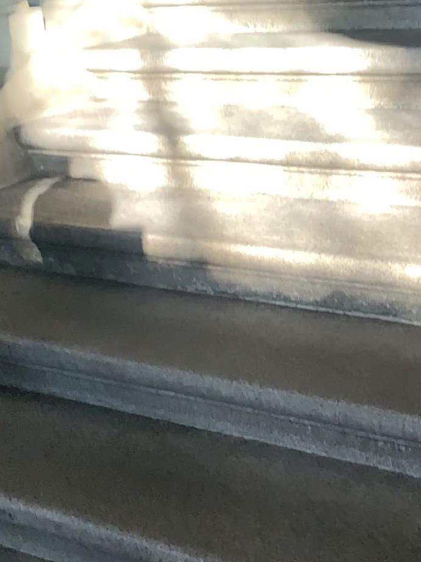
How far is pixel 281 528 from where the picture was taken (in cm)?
155

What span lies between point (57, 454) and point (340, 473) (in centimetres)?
54

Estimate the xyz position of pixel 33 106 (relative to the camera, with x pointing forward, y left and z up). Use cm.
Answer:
(277, 49, 49)

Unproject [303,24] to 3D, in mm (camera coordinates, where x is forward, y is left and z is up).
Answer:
(2723, -261, 714)

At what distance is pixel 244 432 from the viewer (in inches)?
71.0

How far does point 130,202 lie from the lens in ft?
7.74

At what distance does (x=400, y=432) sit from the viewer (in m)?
1.60

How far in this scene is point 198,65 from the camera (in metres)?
2.71

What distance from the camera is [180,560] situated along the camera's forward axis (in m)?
1.55

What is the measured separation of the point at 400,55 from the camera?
96.5 inches

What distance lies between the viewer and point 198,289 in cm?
209

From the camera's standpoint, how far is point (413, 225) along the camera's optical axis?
2.01 m

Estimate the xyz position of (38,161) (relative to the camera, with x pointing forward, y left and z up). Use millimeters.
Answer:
(2606, 453, 315)
